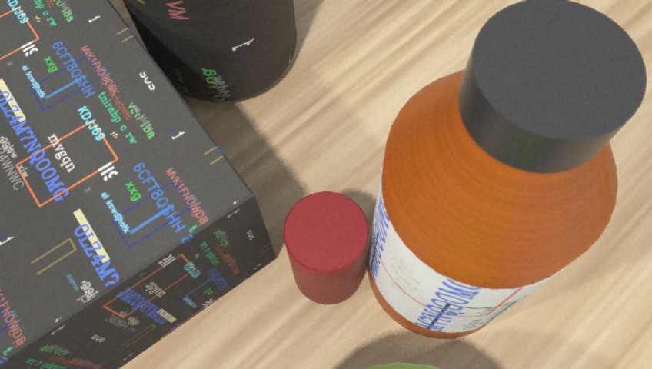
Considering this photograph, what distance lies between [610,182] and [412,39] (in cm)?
15.4

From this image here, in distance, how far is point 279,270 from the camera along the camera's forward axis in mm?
217

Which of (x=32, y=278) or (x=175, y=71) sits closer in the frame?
(x=32, y=278)

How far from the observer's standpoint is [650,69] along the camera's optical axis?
25.1 centimetres

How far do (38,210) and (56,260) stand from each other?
1.7 cm

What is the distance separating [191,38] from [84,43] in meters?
0.037

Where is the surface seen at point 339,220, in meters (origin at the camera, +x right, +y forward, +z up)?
(0.004, 0.175, -0.011)

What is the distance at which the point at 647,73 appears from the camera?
25.0 centimetres

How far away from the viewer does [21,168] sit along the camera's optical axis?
0.165 metres

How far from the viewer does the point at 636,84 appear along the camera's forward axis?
3.82 inches

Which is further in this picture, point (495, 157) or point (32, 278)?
point (32, 278)

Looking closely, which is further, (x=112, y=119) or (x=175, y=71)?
(x=175, y=71)

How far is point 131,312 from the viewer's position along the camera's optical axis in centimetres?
17.0

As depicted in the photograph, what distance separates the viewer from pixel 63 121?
0.560ft

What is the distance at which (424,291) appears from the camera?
15.6cm

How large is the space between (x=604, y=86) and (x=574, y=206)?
0.091 ft

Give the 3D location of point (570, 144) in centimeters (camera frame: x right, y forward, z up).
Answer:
(4.1, 9.4, 0.7)
